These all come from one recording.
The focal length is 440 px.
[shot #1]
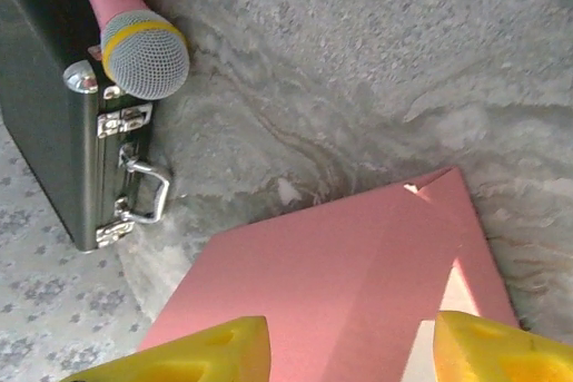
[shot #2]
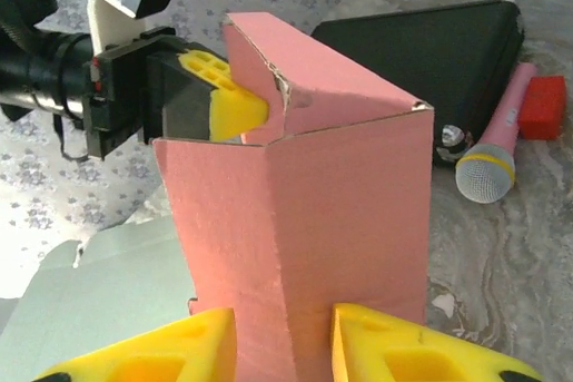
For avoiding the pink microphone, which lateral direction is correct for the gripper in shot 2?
Left.
